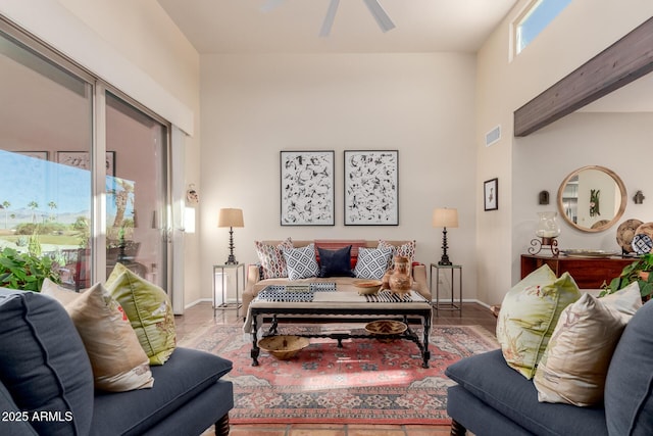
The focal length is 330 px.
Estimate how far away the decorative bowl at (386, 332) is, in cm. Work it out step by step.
Endpoints: (364, 327), (407, 327)
Real size ≈ 35.9 cm
Apparent size = 407 - 364 = 43 px
Distance from the camera = focal length * real size / apparent size = 330 * 35.9 / 43 = 275.5 cm
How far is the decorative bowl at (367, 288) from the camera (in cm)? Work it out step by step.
Endpoints: (355, 286), (382, 284)
Real size ≈ 23.2 cm
Apparent size = sqrt((382 - 355)^2 + (286 - 284)^2) = 27 px
Distance from the camera = focal length * real size / apparent size = 330 * 23.2 / 27 = 283.6 cm
